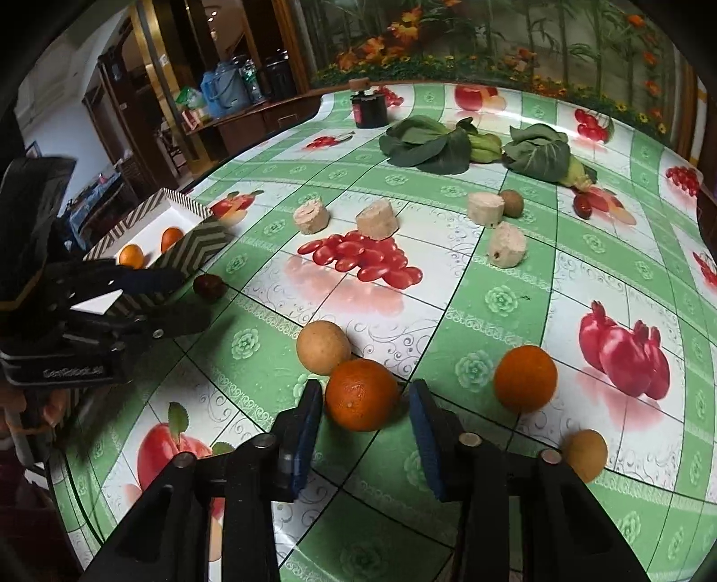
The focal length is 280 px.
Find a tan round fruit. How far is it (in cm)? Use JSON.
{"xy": [324, 347], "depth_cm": 12.7}
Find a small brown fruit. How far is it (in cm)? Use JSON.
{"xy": [512, 203], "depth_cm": 17.6}
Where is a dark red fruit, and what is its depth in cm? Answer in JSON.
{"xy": [583, 205], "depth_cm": 17.6}
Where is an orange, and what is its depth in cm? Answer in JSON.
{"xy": [362, 394], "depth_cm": 10.3}
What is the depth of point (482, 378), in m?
0.125
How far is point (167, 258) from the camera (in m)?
0.187
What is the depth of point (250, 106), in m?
1.125
